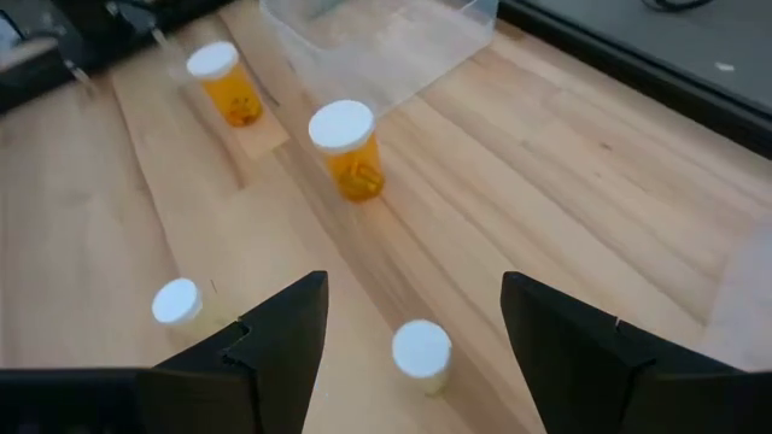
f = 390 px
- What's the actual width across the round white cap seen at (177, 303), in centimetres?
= 2.7
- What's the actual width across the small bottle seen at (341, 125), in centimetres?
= 3.8
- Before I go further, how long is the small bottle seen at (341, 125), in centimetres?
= 7.5
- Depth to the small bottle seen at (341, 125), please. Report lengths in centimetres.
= 26.6
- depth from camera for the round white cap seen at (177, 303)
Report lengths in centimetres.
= 21.5
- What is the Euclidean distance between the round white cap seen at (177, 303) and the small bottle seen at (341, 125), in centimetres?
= 14.8
